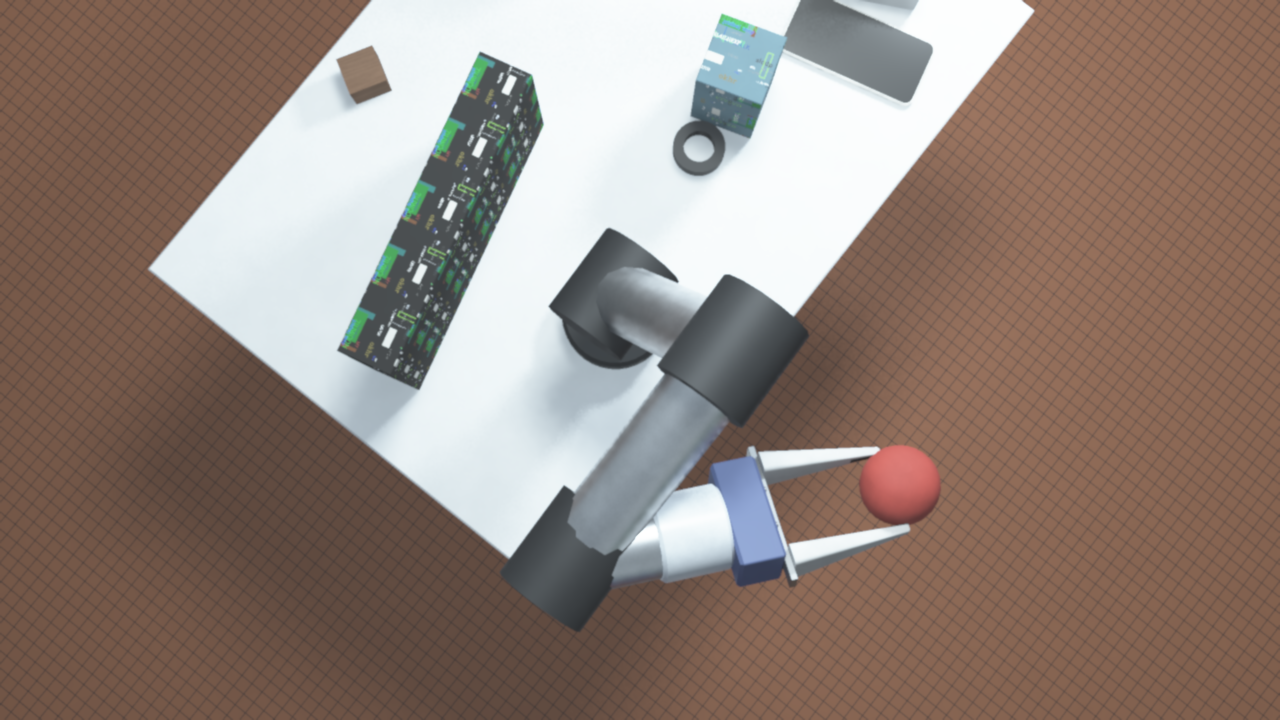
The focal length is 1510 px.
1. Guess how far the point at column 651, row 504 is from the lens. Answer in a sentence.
That's 4.0 feet.
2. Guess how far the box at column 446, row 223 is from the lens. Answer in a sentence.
That's 4.5 feet.
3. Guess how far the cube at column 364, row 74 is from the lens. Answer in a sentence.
That's 5.0 feet.
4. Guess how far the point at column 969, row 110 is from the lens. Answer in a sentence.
That's 7.5 feet.
